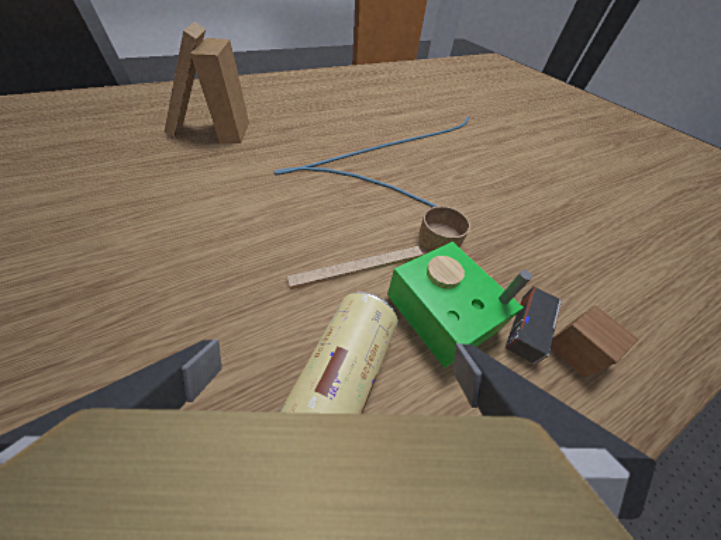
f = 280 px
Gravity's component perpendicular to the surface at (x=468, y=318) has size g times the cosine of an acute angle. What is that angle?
about 0 deg

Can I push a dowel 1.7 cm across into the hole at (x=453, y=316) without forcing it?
no

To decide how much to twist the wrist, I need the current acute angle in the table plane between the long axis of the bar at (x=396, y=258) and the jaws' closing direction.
about 21 deg

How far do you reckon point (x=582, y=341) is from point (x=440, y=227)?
about 19.1 cm

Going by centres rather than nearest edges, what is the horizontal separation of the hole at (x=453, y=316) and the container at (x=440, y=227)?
about 14.0 cm

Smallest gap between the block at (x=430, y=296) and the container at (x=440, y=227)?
about 2.2 cm

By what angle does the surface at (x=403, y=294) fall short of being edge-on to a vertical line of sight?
about 0 deg

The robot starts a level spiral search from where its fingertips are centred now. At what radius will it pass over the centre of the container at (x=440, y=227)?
about 24.5 cm

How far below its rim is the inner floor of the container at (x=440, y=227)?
about 2.5 cm

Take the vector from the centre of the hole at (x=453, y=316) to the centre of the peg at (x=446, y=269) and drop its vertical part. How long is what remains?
about 4.4 cm

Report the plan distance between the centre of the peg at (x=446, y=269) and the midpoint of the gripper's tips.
about 15.2 cm

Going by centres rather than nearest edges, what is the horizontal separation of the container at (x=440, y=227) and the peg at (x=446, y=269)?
about 9.7 cm

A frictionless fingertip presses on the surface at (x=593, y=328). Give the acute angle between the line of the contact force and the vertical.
about 0 deg

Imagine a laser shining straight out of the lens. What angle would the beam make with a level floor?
about 51 deg

